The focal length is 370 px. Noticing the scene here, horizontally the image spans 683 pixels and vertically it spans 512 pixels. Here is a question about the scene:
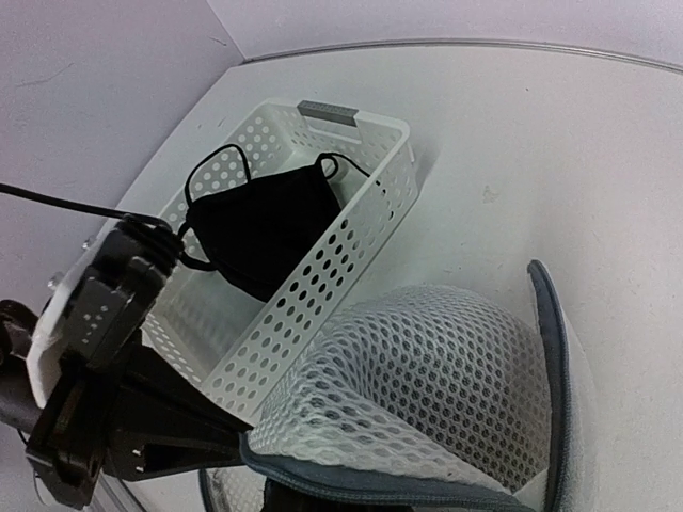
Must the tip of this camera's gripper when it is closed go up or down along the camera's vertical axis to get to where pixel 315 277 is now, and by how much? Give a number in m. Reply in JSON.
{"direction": "up", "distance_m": 0.035}

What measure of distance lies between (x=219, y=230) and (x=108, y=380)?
19.3cm

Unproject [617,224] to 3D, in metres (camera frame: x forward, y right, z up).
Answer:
(0.248, 0.242, 0.028)

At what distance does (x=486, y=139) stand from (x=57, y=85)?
0.675m

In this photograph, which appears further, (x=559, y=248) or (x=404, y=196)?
(x=404, y=196)

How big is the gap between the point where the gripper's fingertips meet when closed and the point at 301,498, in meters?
0.034

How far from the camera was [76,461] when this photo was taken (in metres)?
0.100

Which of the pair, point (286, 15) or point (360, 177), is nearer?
point (360, 177)

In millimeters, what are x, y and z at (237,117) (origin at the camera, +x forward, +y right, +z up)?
(576, -164, 235)

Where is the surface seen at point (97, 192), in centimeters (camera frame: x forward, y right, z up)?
(58.6, -44.6, 12.1)

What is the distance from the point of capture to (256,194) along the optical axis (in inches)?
13.58

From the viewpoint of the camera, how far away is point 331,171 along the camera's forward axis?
15.62 inches

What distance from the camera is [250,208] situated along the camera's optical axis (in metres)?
0.337

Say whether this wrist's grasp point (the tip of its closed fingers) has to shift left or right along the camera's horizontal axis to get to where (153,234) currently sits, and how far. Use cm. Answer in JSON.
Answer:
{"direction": "left", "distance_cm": 5.8}

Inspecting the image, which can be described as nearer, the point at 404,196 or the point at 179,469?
the point at 179,469

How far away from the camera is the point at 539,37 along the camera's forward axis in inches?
16.37

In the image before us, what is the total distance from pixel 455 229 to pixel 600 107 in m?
0.236

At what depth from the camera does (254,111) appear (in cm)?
39.2

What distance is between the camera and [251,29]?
26.45 inches

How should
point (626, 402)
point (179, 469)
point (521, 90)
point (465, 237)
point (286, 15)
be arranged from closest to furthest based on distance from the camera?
point (179, 469) < point (626, 402) < point (465, 237) < point (521, 90) < point (286, 15)

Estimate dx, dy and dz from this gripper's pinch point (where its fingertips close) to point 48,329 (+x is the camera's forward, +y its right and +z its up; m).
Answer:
(0.003, -0.098, 0.027)

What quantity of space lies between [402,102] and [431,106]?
41 mm

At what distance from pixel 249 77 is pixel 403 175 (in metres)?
0.508

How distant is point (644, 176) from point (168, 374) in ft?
1.326

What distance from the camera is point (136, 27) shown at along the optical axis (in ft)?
1.782

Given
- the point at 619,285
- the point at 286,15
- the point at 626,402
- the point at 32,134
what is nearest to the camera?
the point at 626,402

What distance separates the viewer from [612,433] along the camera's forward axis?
0.180 m
